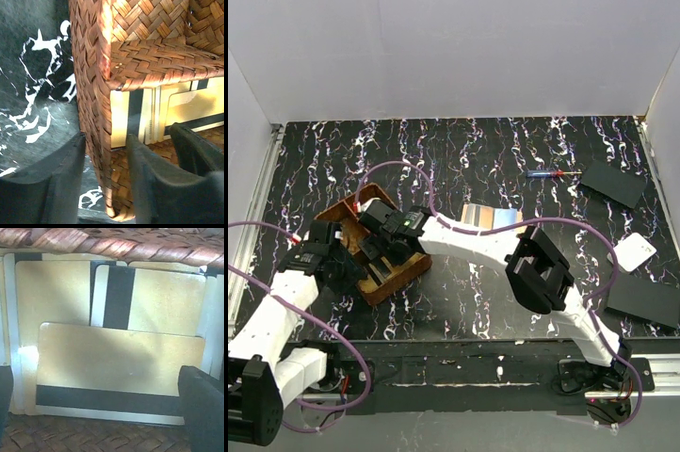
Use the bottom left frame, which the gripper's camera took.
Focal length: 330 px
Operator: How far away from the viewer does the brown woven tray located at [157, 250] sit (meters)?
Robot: About 0.090m.
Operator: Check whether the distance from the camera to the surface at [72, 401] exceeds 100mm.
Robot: Yes.
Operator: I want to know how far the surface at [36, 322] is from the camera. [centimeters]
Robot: About 16.7cm.
